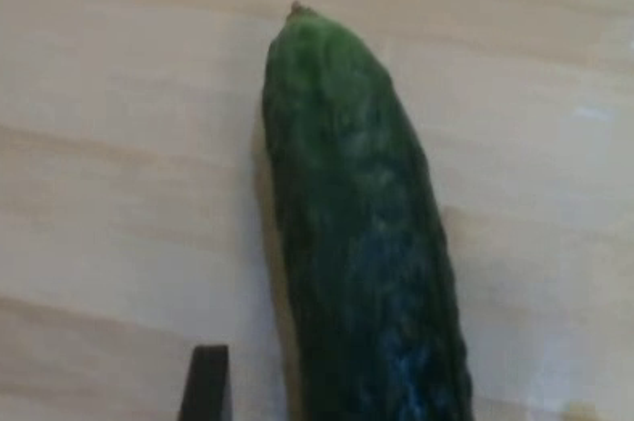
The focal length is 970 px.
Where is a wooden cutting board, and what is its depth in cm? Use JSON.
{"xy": [5, 49], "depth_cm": 28.6}
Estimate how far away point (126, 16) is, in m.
0.288
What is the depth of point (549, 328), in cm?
24.9
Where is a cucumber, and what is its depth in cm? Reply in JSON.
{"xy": [369, 277], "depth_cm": 21.4}
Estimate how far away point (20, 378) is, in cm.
25.2
